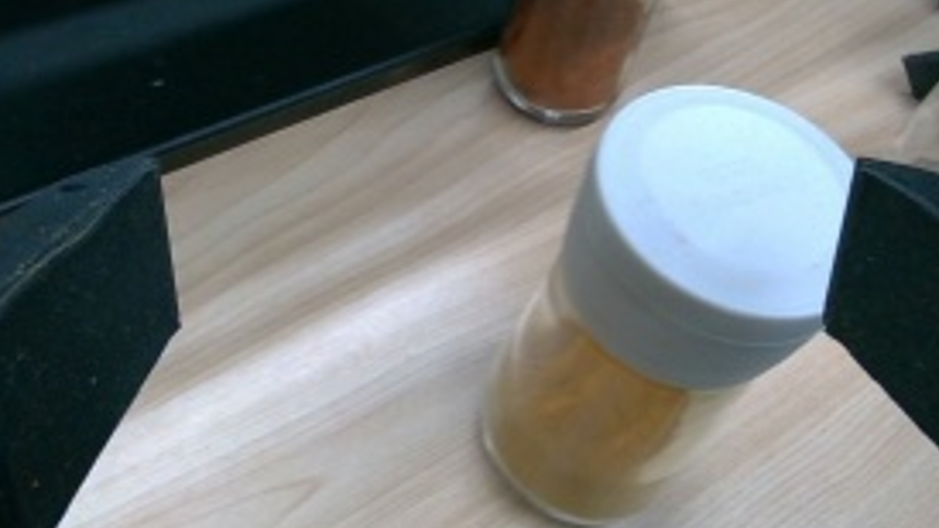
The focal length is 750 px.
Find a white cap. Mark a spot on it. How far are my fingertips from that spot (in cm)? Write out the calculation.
Where the fingertips would meet: pixel (508, 202), depth: about 11.2 cm
White cap: pixel (676, 293), depth: about 13.3 cm
Ahead = object depth - fingertip depth = 13.3 - 11.2 = 2.1 cm
Right of the fingertips: about 3.2 cm
Down from the fingertips: about 1.7 cm
Total distance = sqrt(ahead^2 + right^2 + down^2) = sqrt(2.1^2 + 3.2^2 + 1.7^2) = 4.2 cm
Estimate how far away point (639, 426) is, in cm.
17.4
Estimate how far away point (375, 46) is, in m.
0.341
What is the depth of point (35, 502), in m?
0.068
